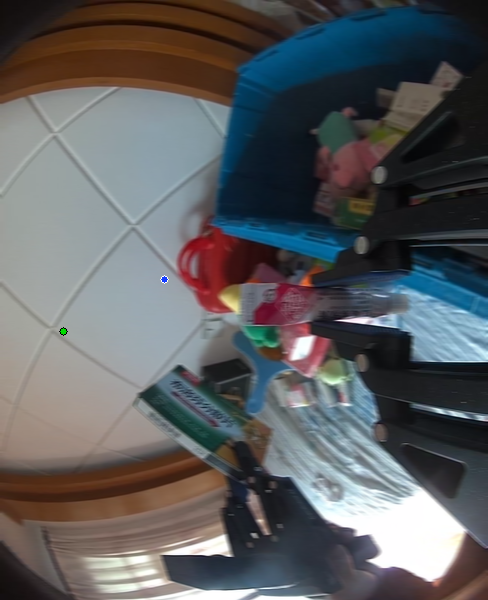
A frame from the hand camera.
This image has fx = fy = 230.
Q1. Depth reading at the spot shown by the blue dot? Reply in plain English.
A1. It's about 51.6 centimeters away.

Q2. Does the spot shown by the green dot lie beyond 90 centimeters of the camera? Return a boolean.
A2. False

